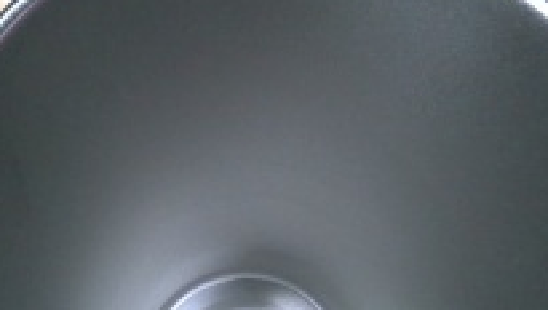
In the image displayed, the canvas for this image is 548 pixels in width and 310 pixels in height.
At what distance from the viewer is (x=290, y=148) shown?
0.11m

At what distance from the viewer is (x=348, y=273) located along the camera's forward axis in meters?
0.11

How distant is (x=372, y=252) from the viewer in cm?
10.8

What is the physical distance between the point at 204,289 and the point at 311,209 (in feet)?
0.10

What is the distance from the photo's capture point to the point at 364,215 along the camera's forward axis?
0.11m

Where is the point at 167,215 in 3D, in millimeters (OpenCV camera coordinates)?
(-20, 11, 108)

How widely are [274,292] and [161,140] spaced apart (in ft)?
0.15

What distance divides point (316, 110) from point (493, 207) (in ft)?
0.10

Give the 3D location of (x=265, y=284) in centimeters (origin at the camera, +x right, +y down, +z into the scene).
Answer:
(-0.2, 2.8, 12.6)

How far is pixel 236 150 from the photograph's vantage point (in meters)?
0.11

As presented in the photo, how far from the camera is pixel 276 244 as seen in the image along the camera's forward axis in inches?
4.76

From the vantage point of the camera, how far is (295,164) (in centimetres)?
10.8

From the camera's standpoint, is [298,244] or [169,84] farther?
[298,244]

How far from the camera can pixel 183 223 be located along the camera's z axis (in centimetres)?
11.2

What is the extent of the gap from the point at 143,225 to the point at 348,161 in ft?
0.13

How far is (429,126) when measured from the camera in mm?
95

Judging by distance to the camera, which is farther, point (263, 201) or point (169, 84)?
point (263, 201)

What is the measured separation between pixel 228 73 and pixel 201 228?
35mm

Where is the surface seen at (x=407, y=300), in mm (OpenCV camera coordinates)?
(23, 25, 103)
